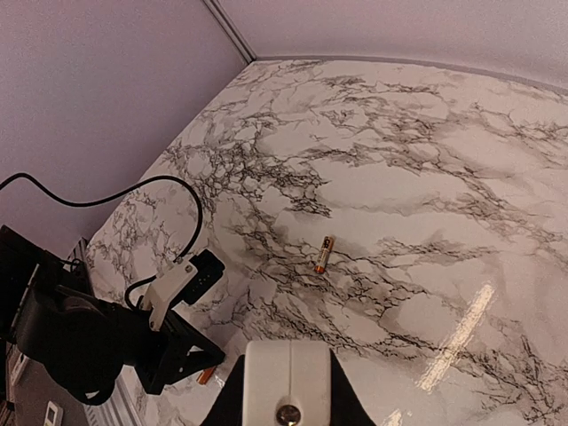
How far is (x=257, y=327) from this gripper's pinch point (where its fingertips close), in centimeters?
25.3

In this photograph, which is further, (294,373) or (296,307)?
(296,307)

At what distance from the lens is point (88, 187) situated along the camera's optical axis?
0.708 meters

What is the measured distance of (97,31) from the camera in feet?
1.910

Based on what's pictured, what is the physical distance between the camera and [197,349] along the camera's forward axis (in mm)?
322

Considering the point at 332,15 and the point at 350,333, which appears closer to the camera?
the point at 350,333

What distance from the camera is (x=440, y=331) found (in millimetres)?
234

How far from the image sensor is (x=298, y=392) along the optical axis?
0.063m

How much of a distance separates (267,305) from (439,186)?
0.789 ft

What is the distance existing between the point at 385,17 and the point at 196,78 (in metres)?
0.554

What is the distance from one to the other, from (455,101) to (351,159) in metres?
0.179

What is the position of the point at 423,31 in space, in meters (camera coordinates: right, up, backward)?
(0.250, 0.305, -0.418)

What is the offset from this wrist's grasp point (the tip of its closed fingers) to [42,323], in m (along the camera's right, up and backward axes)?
(-0.141, -0.015, -0.041)

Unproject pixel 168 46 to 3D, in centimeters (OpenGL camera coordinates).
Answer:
(-29.7, 44.8, -71.6)

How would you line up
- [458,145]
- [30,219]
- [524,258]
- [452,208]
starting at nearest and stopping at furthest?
[524,258] → [452,208] → [458,145] → [30,219]

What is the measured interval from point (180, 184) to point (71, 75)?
41.6 centimetres

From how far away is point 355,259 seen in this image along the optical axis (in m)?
0.321

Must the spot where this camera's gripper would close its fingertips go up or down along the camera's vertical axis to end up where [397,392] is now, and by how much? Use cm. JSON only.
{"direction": "down", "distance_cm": 10.8}

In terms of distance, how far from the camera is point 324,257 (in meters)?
0.335

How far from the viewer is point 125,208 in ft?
2.253

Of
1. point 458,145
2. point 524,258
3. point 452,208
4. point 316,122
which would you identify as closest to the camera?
point 524,258

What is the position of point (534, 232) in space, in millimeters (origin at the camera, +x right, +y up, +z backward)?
(254, -22, -227)

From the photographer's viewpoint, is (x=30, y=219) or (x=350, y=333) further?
(x=30, y=219)

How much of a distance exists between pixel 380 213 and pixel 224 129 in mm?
420

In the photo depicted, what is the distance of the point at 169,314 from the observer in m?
0.289

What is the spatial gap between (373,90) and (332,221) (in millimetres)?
257

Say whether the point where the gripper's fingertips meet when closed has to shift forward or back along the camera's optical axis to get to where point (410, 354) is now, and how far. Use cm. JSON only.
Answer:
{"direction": "forward", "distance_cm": 14.2}
